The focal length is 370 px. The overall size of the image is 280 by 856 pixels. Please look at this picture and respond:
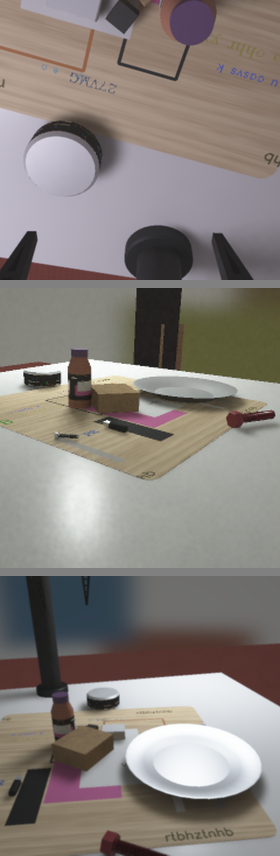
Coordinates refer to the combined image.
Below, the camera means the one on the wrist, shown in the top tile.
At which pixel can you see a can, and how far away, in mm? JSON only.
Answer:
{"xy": [63, 159], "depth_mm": 391}

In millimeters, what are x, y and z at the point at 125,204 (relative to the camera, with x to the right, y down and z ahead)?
(-18, 81, 462)

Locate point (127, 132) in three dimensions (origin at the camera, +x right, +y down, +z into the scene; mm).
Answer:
(-15, -8, 413)

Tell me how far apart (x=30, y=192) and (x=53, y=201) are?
3.3 cm

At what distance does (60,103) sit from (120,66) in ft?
0.26

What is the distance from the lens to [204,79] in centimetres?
38.1

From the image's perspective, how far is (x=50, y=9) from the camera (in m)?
0.35

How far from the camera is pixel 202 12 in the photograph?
0.819ft

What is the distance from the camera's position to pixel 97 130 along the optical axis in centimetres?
41.3

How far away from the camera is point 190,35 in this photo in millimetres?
257

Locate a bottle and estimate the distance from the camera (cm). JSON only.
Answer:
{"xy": [187, 19], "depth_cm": 25.2}

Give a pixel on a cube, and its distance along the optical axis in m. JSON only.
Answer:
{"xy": [122, 16], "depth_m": 0.331}

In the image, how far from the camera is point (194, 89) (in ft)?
1.27

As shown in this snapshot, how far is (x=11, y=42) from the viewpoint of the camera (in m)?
0.37

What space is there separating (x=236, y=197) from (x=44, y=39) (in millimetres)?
286

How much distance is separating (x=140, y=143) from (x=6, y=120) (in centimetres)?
15.5

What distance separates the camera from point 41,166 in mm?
396
